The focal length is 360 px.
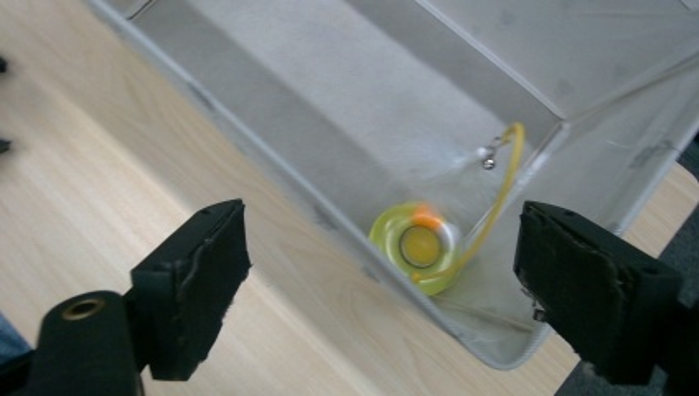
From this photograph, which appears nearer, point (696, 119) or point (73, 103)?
point (696, 119)

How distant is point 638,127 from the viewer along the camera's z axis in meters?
0.244

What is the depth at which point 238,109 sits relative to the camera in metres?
0.392

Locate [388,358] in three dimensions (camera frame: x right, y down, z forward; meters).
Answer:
(0.039, 0.160, 0.355)

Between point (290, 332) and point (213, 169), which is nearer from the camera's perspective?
point (290, 332)

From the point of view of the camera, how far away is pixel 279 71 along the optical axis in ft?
1.316

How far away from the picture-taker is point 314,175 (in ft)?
1.248

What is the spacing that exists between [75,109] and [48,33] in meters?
0.104

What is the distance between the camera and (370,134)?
0.389 meters

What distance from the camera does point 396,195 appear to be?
378mm

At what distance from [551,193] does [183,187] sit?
1.168ft

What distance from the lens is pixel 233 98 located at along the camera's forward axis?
395mm

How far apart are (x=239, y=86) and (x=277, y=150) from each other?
87mm

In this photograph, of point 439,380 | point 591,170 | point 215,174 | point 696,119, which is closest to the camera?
point 696,119

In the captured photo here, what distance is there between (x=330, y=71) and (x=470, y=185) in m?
0.199

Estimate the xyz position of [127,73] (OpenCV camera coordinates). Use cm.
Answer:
(-25.3, -14.2, 40.7)

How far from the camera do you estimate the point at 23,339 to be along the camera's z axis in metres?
0.395

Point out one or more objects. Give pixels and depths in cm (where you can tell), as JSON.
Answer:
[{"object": "yellow cord", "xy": [503, 187]}, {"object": "bin", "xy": [330, 106], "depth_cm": 39.4}]
